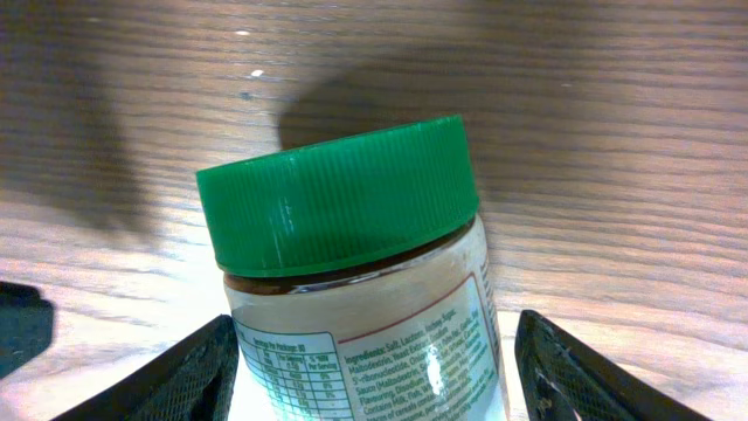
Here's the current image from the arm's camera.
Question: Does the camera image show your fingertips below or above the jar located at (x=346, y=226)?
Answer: below

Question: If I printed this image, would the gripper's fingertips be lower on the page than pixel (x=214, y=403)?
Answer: no

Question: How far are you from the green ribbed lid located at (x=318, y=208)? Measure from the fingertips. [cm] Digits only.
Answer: 4.6

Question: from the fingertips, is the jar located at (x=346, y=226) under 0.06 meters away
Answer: yes

